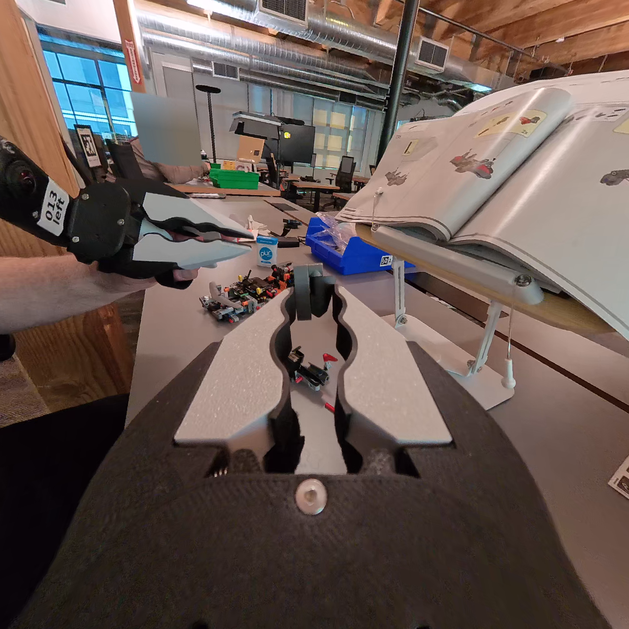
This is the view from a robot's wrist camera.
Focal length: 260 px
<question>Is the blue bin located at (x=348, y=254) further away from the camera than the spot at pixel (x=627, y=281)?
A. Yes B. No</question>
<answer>A. Yes</answer>
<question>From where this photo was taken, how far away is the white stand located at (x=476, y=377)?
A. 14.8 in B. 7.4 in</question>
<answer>A. 14.8 in</answer>
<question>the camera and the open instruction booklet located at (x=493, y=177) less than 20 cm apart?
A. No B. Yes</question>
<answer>A. No</answer>
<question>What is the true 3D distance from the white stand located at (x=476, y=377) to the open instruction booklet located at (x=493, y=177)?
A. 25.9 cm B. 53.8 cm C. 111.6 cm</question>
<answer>A. 25.9 cm</answer>
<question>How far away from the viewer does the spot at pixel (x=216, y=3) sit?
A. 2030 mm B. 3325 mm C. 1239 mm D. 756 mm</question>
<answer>B. 3325 mm</answer>
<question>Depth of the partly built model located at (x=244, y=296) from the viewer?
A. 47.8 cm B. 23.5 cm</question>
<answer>A. 47.8 cm</answer>
